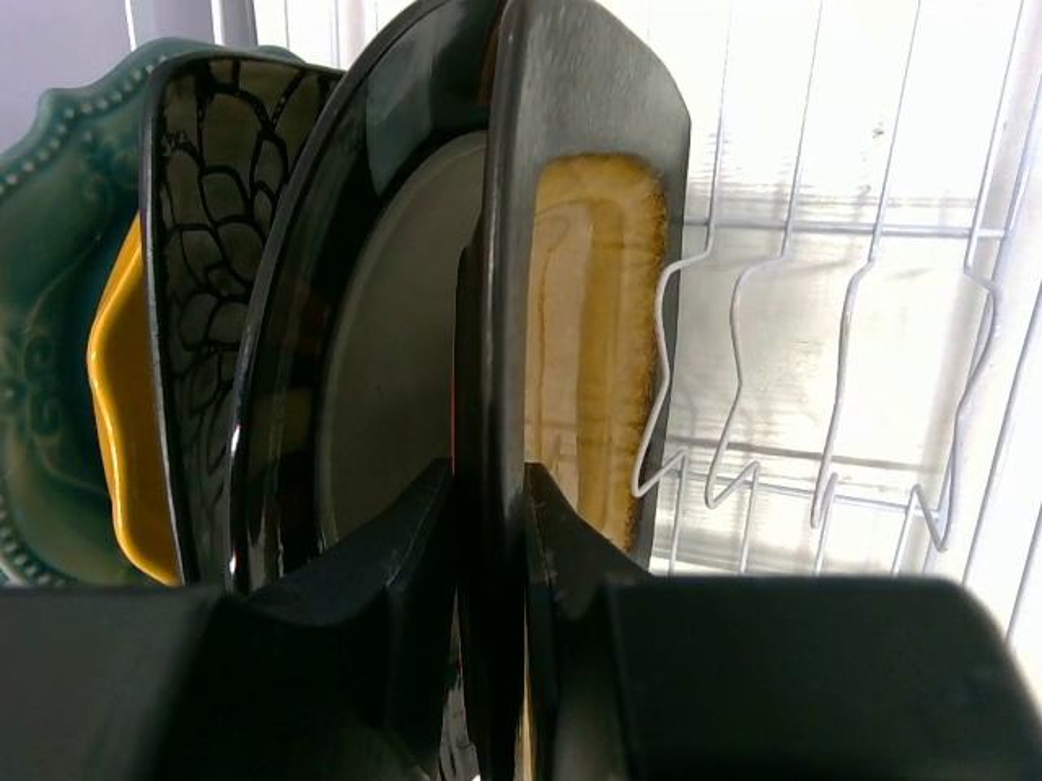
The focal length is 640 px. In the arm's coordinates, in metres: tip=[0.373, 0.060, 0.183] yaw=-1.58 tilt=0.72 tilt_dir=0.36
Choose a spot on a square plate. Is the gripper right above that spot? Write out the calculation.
Square plate: pixel (596, 324)
Going straight down, the gripper lands at: (565, 402)
Offset right in the image: about 0.009 m
Offset up in the image: about 0.026 m
Image right, in the arm's axes = (cos(yaw), sin(yaw)) = (cos(-1.58), sin(-1.58)) = (-0.009, -1.000)
Image up, in the arm's axes = (-sin(yaw), cos(yaw)) = (1.000, -0.009)
Move = offset right * image right + offset up * image up = 0.009 * (-0.009, -1.000) + 0.026 * (1.000, -0.009) = (0.026, -0.009) m
Target = tip + move = (0.373, 0.060) + (0.026, -0.009) = (0.399, 0.051) m
Distance to move = sqrt(0.026^2 + (-0.009)^2) = 0.028 m
Lined up (within 0.02 m)? 0.028 >= 0.02, so no
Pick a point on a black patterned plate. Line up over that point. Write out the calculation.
Black patterned plate: pixel (212, 244)
Going straight down, the gripper lands at: (565, 402)
Offset right in the image: about -0.046 m
Offset up in the image: about 0.052 m
Image right, in the arm's axes = (cos(yaw), sin(yaw)) = (cos(-1.58), sin(-1.58)) = (-0.009, -1.000)
Image up, in the arm's axes = (-sin(yaw), cos(yaw)) = (1.000, -0.009)
Move = offset right * image right + offset up * image up = -0.046 * (-0.009, -1.000) + 0.052 * (1.000, -0.009) = (0.052, 0.046) m
Target = tip + move = (0.373, 0.060) + (0.052, 0.046) = (0.425, 0.106) m
Distance to move = sqrt(0.052^2 + 0.046^2) = 0.069 m
Lined up before the move (within 0.02 m)? 0.069 >= 0.02, so no
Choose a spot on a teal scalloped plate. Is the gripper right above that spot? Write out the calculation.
Teal scalloped plate: pixel (41, 324)
Going straight down, the gripper lands at: (565, 402)
Offset right in the image: about -0.120 m
Offset up in the image: about 0.032 m
Image right, in the arm's axes = (cos(yaw), sin(yaw)) = (cos(-1.58), sin(-1.58)) = (-0.009, -1.000)
Image up, in the arm's axes = (-sin(yaw), cos(yaw)) = (1.000, -0.009)
Move = offset right * image right + offset up * image up = -0.120 * (-0.009, -1.000) + 0.032 * (1.000, -0.009) = (0.033, 0.120) m
Target = tip + move = (0.373, 0.060) + (0.033, 0.120) = (0.406, 0.180) m
Distance to move = sqrt(0.033^2 + 0.120^2) = 0.124 m
Lined up (within 0.02 m)? 0.124 >= 0.02, so no
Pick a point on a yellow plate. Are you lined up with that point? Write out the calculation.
Yellow plate: pixel (122, 423)
Going straight down, the gripper lands at: (565, 402)
Offset right in the image: about -0.084 m
Offset up in the image: about 0.010 m (measured in the arm's xy plane; from this camera angle, the point appears below the landing spot)
Image right, in the arm's axes = (cos(yaw), sin(yaw)) = (cos(-1.58), sin(-1.58)) = (-0.009, -1.000)
Image up, in the arm's axes = (-sin(yaw), cos(yaw)) = (1.000, -0.009)
Move = offset right * image right + offset up * image up = -0.084 * (-0.009, -1.000) + 0.010 * (1.000, -0.009) = (0.011, 0.084) m
Target = tip + move = (0.373, 0.060) + (0.011, 0.084) = (0.384, 0.144) m
Distance to move = sqrt(0.011^2 + 0.084^2) = 0.085 m
Lined up (within 0.02 m)? 0.085 >= 0.02, so no
